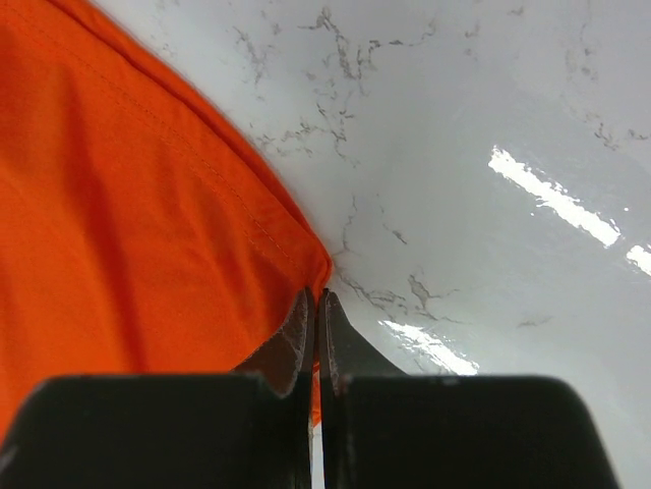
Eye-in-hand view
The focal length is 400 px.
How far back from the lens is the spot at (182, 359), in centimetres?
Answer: Maybe 17.8 cm.
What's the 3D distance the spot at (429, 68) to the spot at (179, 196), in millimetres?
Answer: I get 103 mm.
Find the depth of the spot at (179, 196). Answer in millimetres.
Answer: Its depth is about 157 mm.
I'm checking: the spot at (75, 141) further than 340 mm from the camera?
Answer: no
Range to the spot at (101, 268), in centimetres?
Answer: Roughly 17.2 cm from the viewpoint.
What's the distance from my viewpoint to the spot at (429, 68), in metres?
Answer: It's about 0.125 m away.
